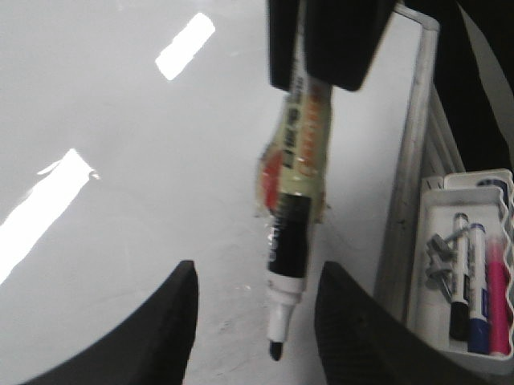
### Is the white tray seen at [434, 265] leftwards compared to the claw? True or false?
false

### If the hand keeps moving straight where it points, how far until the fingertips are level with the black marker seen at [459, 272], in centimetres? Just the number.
24.0

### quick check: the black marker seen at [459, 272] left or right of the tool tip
right

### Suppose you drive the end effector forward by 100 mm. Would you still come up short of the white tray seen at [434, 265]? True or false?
true

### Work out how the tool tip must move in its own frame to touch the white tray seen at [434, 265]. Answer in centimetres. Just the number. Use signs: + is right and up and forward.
18.5, -15.6, 25.1

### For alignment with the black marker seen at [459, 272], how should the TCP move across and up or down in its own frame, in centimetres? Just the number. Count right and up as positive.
20.5, -15.7

